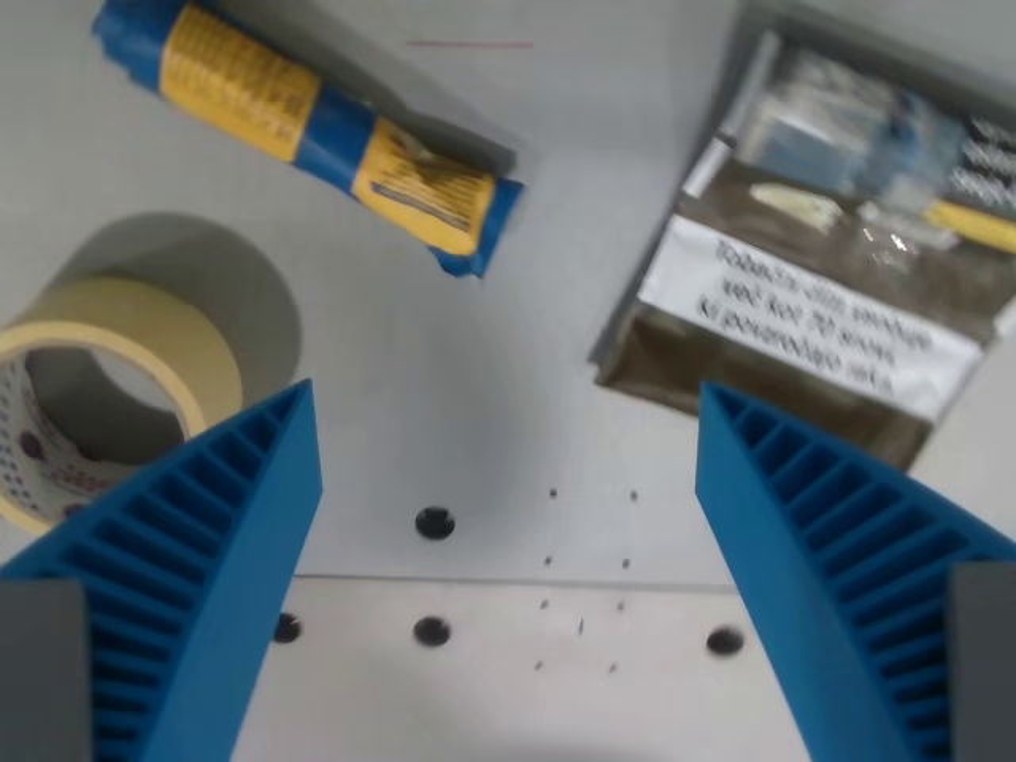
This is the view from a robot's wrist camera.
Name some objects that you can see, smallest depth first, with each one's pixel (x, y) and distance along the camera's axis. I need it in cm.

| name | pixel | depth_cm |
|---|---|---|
| blue yellow tube | [224, 76] | 31.9 |
| beige masking tape roll | [45, 478] | 38.9 |

